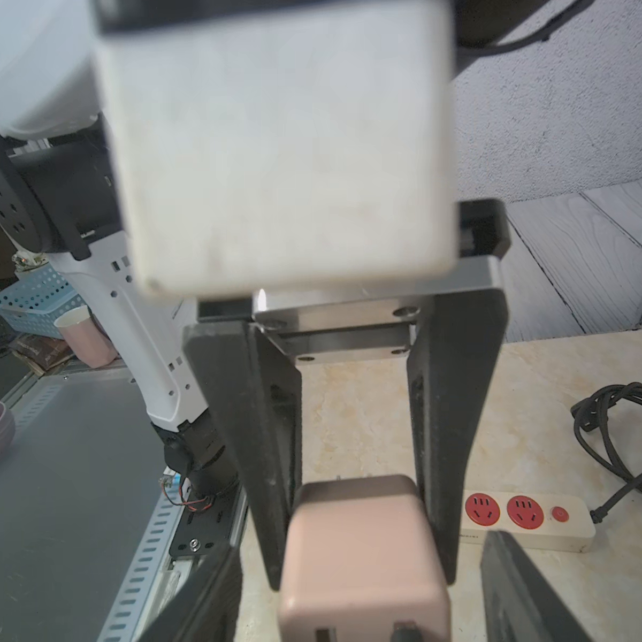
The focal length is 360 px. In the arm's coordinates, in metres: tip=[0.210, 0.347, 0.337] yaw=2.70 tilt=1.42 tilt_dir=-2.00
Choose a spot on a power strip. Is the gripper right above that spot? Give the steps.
Power strip: pixel (544, 520)
Spot straight below the gripper: (344, 548)
Offset right in the image ≈ 0.187 m
Offset up in the image ≈ 0.168 m
Image right, in the arm's axes = (cos(yaw), sin(yaw)) = (cos(2.70), sin(2.70)) = (-0.904, 0.427)
Image up, in the arm's axes = (-sin(yaw), cos(yaw)) = (-0.427, -0.904)
Move = offset right × image right + offset up × image up = 0.187 × (-0.904, 0.427) + 0.168 × (-0.427, -0.904) = (-0.241, -0.072) m
Goal = tip + move = (0.210, 0.347) + (-0.241, -0.072) = (-0.031, 0.275) m
Length of the move = √((-0.241)² + (-0.072)²) = 0.252 m
Lined up (within 0.02 m)? 0.252 ≥ 0.02, so no
